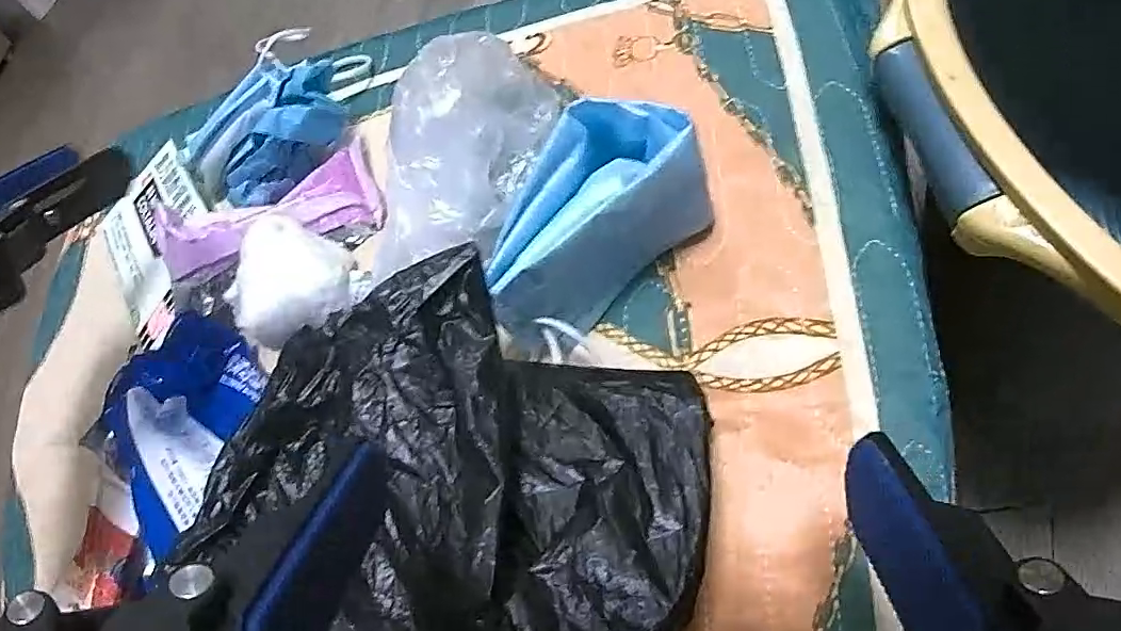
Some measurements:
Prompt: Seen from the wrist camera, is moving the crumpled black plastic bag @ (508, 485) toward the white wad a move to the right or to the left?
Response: left

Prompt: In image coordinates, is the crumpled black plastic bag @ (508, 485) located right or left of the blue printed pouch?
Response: right

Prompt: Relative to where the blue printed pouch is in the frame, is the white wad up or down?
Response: up

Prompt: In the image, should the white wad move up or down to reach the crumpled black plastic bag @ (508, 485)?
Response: down

